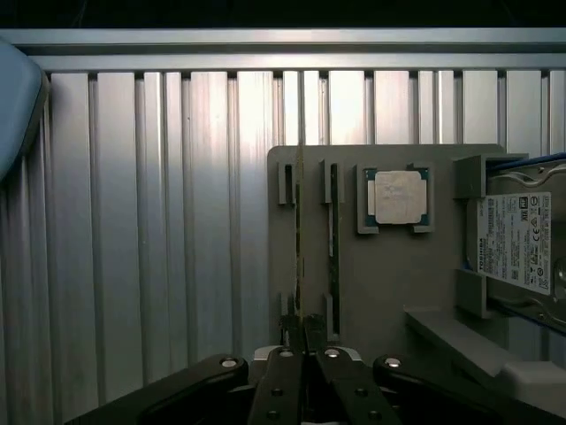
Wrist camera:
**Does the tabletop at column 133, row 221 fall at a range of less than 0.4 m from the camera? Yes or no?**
Yes.

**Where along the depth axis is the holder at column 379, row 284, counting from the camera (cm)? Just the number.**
30

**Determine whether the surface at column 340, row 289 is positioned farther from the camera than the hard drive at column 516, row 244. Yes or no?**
Yes.

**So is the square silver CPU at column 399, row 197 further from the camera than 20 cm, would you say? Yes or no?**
Yes.

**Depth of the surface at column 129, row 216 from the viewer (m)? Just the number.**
0.30

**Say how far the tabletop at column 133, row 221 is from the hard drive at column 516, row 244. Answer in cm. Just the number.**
29

